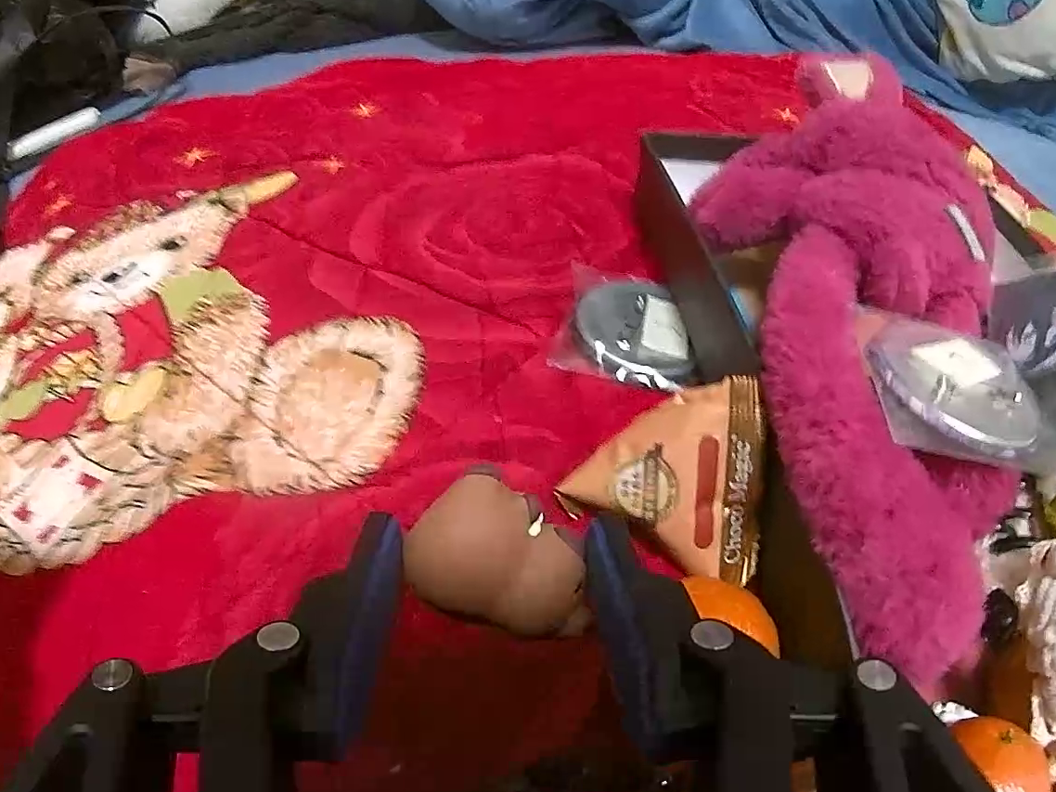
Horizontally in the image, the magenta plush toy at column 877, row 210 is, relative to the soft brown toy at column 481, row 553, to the right.
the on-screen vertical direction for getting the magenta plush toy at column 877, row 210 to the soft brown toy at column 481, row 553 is down
